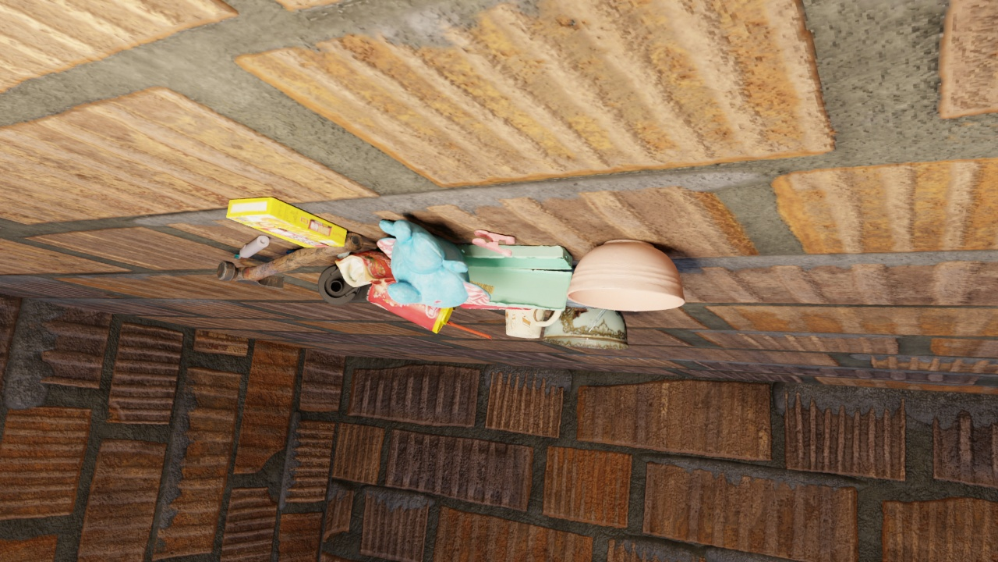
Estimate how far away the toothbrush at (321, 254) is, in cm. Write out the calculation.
Edges: (286, 253), (353, 251)
Physical span across the line of sight: about 10.9 cm
Span in the image = sqrt((353 - 286)^2 + (253 - 251)^2) = 67 px
Focal length: about 720 px
Depth = focal length * physical span / span in the image = 720 * 10.9 / 67 = 117.1 cm
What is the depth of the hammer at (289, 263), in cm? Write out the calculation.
Edges: (217, 277), (362, 244)
Physical span across the line of sight: about 23.7 cm
Span in the image = sqrt((362 - 217)^2 + (277 - 244)^2) = 149 px
Depth = focal length * physical span / span in the image = 720 * 23.7 / 149 = 114.5 cm
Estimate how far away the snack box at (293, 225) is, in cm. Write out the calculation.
Edges: (230, 199), (344, 245)
Physical span across the line of sight: about 16.5 cm
Span in the image = sqrt((344 - 230)^2 + (245 - 199)^2) = 123 px
Depth = focal length * physical span / span in the image = 720 * 16.5 / 123 = 96.6 cm
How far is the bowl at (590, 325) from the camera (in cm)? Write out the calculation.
Edges: (544, 329), (627, 334)
Physical span across the line of sight: about 15.3 cm
Span in the image = sqrt((627 - 544)^2 + (334 - 329)^2) = 83 px
Depth = focal length * physical span / span in the image = 720 * 15.3 / 83 = 132.7 cm
